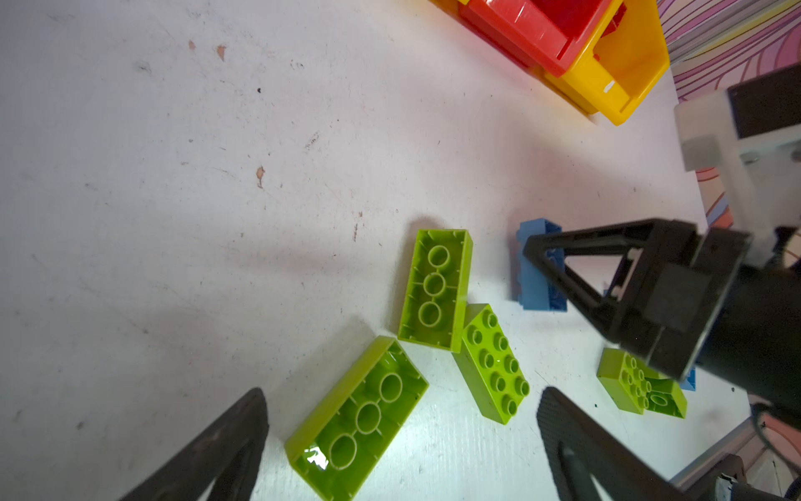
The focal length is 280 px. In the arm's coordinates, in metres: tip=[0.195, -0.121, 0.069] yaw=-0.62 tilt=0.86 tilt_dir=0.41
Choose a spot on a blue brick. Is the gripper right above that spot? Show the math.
Blue brick: at (537, 299)
Going straight down, the gripper lands at: (349, 383)
Offset right in the image ~ 0.142 m
Offset up in the image ~ 0.040 m
Image right, in the arm's axes = (cos(yaw), sin(yaw)) = (cos(-0.62), sin(-0.62)) = (0.814, -0.581)
Image up, in the arm's axes = (-sin(yaw), cos(yaw)) = (0.581, 0.814)
Move = offset right * image right + offset up * image up = 0.142 * (0.814, -0.581) + 0.040 * (0.581, 0.814) = (0.139, -0.050) m
Target = tip + move = (0.195, -0.121) + (0.139, -0.050) = (0.334, -0.171) m
Length of the move = sqrt(0.139**2 + (-0.050)**2) = 0.148 m
Lined up (within 0.02 m)? 0.148 >= 0.02, so no
